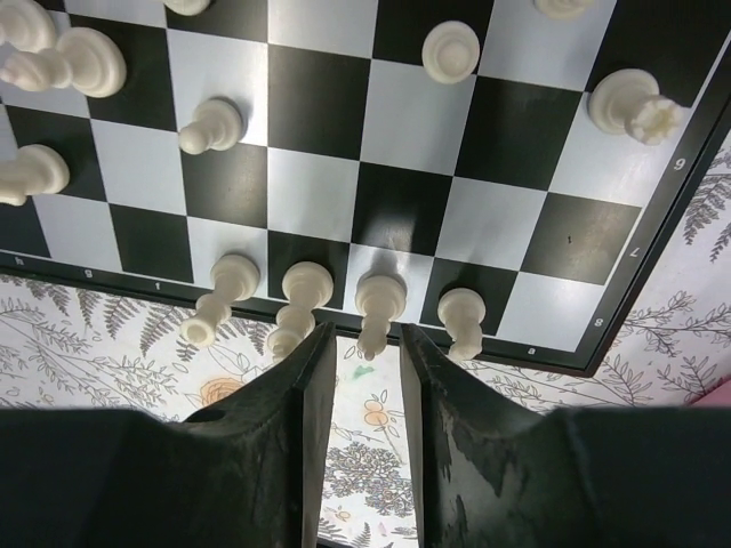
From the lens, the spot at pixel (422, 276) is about 0.17 m away.
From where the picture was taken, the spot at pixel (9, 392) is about 0.27 m away.
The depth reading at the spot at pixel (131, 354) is 0.24 m.
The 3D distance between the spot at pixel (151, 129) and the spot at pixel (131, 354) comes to 0.14 m.
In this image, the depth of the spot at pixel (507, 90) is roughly 0.13 m.
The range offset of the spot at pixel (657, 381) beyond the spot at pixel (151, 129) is 0.05 m.
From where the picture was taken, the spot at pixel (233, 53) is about 0.14 m away.
